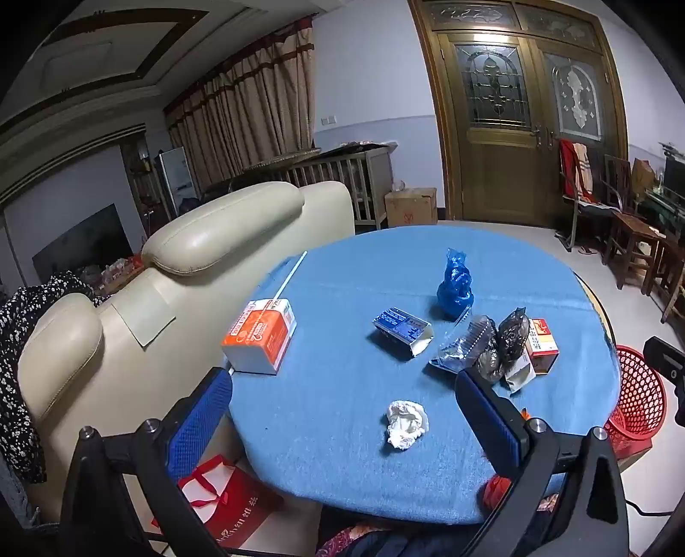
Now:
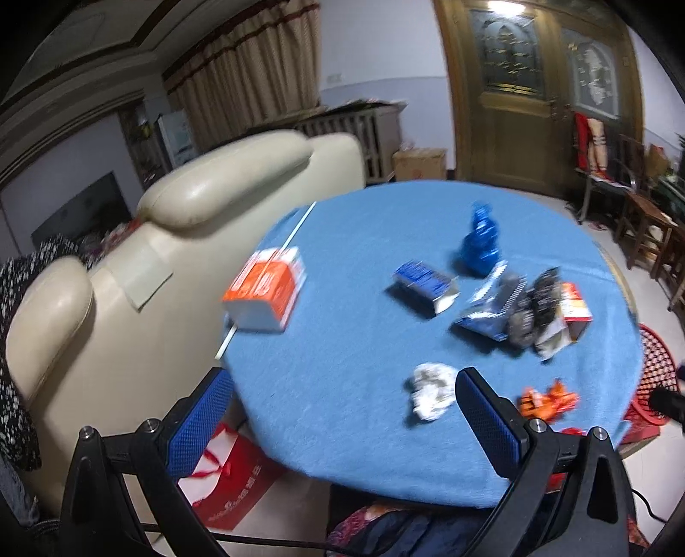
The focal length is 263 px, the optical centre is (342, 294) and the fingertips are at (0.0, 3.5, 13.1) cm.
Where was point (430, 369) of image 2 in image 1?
[402, 405]
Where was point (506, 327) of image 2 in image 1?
[475, 366]
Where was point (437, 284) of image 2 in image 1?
[413, 329]
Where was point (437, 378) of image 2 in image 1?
[408, 413]
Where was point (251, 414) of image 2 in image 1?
[247, 446]
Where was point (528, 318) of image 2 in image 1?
[495, 356]
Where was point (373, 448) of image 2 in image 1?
[353, 474]
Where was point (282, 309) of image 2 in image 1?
[275, 354]
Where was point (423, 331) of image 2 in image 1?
[401, 372]
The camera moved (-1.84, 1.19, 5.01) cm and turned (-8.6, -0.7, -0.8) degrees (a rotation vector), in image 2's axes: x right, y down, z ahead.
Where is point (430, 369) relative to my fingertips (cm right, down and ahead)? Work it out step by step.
Same point in image 1: (402, 405)
Lens distortion: small
Without the rotation = (402, 405) rotated by (8.6, 0.7, 0.8) degrees = (401, 362)
Shift in x = 401 - 430 = -29 px
Pixels from centre = 401 - 342 = 59 px
Depth = (focal length * move right - pixels from centre * move ahead) / shift = (263 * (-1.84) - 59 * 5.01) / (-29) = (-483.92 - 295.59) / (-29) = -779.51 / (-29) = 26.9 cm
Right of the camera: about 9.6 cm
Down from the camera: about 8.2 cm
Offset = (right, down, depth) - fingertips = (9.6, 8.2, 26.9) - (0.0, 3.5, 13.1) = (9.6, 4.7, 13.8) cm
Between the fingers? no
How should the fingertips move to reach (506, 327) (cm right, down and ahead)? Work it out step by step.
Same point in image 1: (475, 366)
Lens distortion: too large to triangulate
Estimated depth: about 28.0 cm
Right of the camera: about 20.5 cm
Down from the camera: about 4.1 cm
Offset = (right, down, depth) - fingertips = (20.5, 4.1, 28.0) - (0.0, 3.5, 13.1) = (20.5, 0.6, 14.9) cm
Between the fingers? no
